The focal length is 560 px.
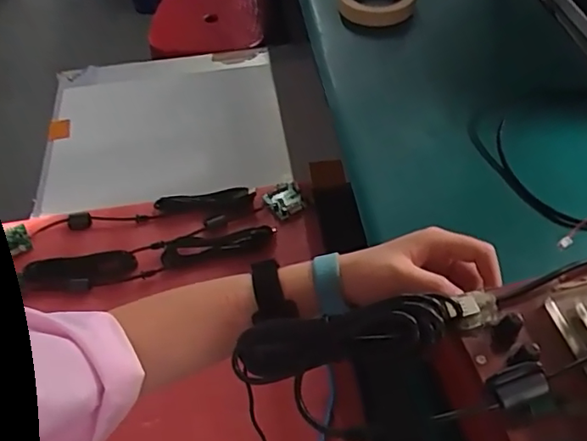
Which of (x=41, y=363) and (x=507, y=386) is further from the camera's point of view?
(x=41, y=363)

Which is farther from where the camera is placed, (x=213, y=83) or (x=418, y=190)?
(x=213, y=83)

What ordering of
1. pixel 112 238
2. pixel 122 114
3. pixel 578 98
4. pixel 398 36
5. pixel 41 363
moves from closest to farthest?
pixel 41 363 < pixel 578 98 < pixel 398 36 < pixel 112 238 < pixel 122 114

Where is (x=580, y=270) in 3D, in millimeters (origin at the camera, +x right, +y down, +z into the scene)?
(195, 34, 380)

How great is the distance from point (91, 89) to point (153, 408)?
625 mm

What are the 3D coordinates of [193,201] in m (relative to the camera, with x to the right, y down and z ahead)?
(-0.143, -0.027, 0.806)

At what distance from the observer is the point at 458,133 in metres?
0.65

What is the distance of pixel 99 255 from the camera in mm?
765

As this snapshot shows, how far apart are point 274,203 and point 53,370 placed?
485 millimetres

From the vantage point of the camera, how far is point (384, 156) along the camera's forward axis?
2.224 feet

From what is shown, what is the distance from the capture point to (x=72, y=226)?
797mm

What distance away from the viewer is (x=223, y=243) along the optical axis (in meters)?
0.77

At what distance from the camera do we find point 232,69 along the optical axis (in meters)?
1.04

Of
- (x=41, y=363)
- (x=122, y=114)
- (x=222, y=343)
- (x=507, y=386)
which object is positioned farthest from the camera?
(x=122, y=114)

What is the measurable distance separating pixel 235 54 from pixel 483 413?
88.6 cm

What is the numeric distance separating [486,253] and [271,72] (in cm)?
71.7

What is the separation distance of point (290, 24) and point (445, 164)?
2.218ft

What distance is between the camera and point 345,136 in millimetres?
667

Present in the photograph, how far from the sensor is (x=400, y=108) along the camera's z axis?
658 mm

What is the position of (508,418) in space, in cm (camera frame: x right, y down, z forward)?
(12.3, 11.3, 32.0)

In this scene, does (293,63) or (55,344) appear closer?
(55,344)

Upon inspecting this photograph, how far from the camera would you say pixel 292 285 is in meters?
0.44

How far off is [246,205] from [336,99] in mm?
223
